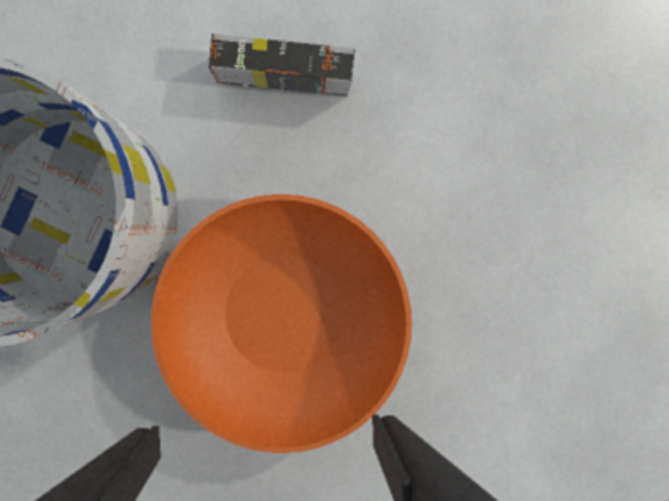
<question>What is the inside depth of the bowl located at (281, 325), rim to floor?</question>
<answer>1.3 in.</answer>
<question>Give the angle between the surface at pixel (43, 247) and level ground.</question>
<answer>0 deg.</answer>
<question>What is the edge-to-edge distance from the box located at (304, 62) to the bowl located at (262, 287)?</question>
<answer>2.3 in.</answer>
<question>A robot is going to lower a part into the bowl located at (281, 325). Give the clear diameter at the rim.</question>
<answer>4.7 in.</answer>
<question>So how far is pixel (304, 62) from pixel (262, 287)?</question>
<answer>4.5 in.</answer>
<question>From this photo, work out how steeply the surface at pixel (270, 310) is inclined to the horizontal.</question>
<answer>0 deg.</answer>
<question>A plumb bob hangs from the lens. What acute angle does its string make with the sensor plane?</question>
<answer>86 deg.</answer>
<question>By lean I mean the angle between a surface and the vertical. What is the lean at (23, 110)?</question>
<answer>1 deg.</answer>
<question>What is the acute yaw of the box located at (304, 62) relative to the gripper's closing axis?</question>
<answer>8 deg.</answer>
